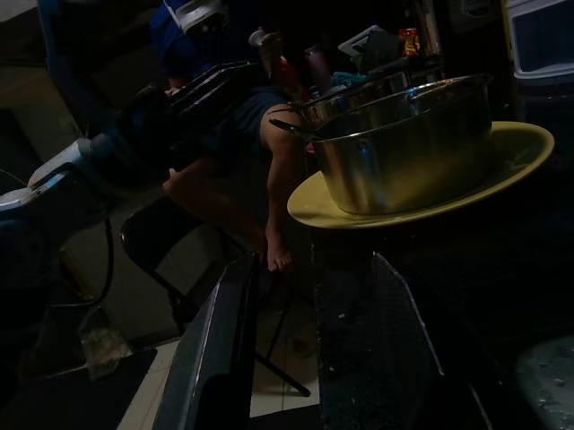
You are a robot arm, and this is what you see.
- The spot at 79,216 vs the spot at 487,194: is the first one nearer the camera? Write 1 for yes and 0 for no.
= 0
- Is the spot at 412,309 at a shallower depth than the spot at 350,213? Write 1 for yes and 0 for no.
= 1
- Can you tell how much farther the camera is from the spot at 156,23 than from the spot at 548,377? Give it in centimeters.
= 110.8
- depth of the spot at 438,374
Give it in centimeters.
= 6.6
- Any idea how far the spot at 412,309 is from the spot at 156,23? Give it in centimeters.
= 139.6
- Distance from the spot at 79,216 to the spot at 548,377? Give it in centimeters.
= 31.0
